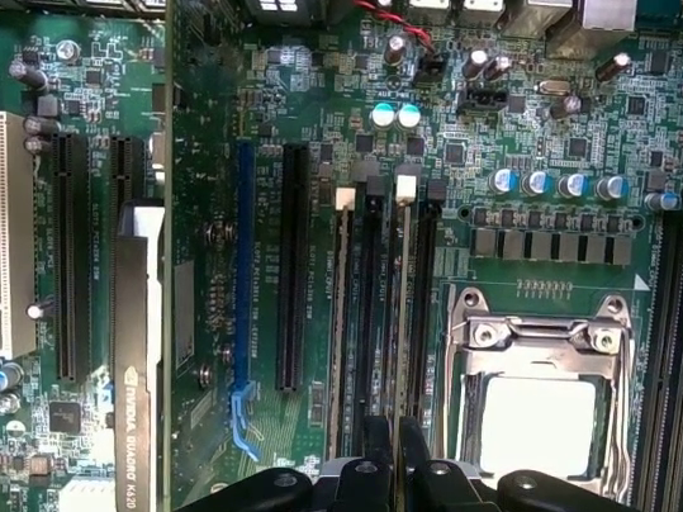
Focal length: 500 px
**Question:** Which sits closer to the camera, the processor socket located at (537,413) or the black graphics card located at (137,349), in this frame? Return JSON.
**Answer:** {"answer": "black graphics card"}

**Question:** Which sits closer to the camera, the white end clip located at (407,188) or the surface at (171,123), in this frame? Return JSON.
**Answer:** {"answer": "surface at (171,123)"}

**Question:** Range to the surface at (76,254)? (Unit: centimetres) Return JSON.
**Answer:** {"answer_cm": 18.2}

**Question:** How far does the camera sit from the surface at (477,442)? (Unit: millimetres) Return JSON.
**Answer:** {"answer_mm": 186}

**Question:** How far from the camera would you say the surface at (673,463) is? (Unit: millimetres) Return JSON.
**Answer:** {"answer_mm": 191}

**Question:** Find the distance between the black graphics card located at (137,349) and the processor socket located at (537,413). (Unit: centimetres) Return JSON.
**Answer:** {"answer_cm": 14.4}

